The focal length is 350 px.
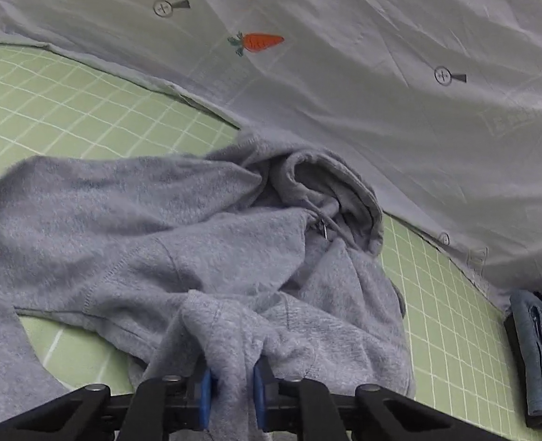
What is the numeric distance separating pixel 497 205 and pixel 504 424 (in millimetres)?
364

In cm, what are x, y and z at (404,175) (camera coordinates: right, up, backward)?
(22.5, 8.1, -56.5)

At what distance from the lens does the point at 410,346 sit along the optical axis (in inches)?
15.11

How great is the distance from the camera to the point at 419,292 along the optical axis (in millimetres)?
474

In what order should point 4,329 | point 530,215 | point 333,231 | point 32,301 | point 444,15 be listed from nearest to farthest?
point 4,329, point 32,301, point 333,231, point 444,15, point 530,215

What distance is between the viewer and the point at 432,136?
1.691 feet

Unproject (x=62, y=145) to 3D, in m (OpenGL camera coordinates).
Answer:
(-0.210, 0.086, -0.316)

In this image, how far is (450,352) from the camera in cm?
42.3

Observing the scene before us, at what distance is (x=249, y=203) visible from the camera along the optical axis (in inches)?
13.38

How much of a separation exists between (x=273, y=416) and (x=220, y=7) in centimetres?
47.7

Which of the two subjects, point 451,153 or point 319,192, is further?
point 451,153

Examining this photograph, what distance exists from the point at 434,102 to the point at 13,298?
1.836 ft

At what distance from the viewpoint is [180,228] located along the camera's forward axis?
267 mm

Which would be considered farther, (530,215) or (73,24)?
(530,215)

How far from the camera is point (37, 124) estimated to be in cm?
31.9

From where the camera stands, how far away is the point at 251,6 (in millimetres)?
412

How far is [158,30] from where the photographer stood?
0.434m

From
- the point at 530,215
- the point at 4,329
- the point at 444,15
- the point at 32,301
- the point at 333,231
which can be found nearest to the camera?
the point at 4,329

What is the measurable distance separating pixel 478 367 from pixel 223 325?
19.80 inches

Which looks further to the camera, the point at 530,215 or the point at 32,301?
the point at 530,215

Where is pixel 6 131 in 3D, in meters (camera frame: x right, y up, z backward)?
(-0.272, 0.109, -0.291)

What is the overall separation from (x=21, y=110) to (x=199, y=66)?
253mm

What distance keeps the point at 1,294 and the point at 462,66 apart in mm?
592
